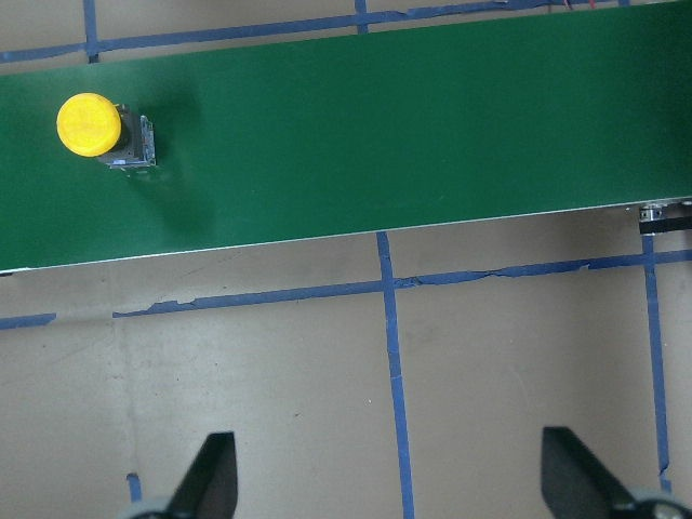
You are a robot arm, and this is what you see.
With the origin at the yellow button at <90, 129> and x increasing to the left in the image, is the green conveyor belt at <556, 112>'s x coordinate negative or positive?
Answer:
negative
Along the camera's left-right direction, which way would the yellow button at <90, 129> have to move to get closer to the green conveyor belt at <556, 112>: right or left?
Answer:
right
